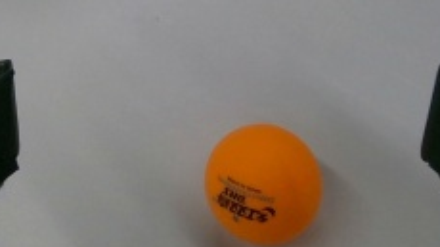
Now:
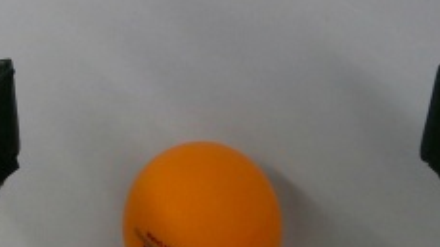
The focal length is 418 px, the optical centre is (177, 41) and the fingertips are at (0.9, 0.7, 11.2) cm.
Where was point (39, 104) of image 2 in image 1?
[123, 106]
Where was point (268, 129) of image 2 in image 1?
[309, 125]
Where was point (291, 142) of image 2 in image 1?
[327, 136]
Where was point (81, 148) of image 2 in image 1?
[161, 138]
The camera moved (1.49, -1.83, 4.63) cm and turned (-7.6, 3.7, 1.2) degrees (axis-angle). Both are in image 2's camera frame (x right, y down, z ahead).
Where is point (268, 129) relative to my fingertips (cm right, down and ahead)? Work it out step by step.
Match in image 1: (309, 125)
Lens distortion: small
Corrected for the turn = (309, 125) rotated by (7.6, -3.7, -1.2) degrees = (279, 65)
Parallax in y = 65 - 129 = -64 px
Pixels from centre = 65 - 41 = 24 px
Depth = (focal length * move down - pixels from centre * move ahead) / parallax = (418 * (-1.83) - 24 * 4.63) / (-64) = (-764.94 - 111.12) / (-64) = -876.06 / (-64) = 13.7 cm
Right of the camera = (x - centre x) * depth / focal length = (268 - 177) * 13.7 / 418 = 3.0 cm
Down from the camera = (y - centre y) * depth / focal length = (129 - 41) * 13.7 / 418 = 2.9 cm
Offset = (right, down, depth) - fingertips = (3.0, 2.9, 13.7) - (0.9, 0.7, 11.2) = (2.1, 2.2, 2.5) cm
Is that point where the fingertips would close? no
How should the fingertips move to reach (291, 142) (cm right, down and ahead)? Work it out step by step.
Match in image 1: (327, 136)
Lens distortion: small
Corrected for the turn = (327, 136) rotated by (7.6, -3.7, -1.2) degrees = (296, 75)
Parallax in y = 75 - 142 = -67 px
Pixels from centre = 75 - 41 = 34 px
Depth = (focal length * move down - pixels from centre * move ahead) / parallax = (418 * (-1.83) - 34 * 4.63) / (-67) = (-764.94 - 157.42) / (-67) = -922.36 / (-67) = 13.8 cm
Right of the camera = (x - centre x) * depth / focal length = (291 - 177) * 13.8 / 418 = 3.8 cm
Down from the camera = (y - centre y) * depth / focal length = (142 - 41) * 13.8 / 418 = 3.3 cm
Offset = (right, down, depth) - fingertips = (3.8, 3.3, 13.8) - (0.9, 0.7, 11.2) = (2.9, 2.6, 2.6) cm
Is that point where the fingertips would close? no
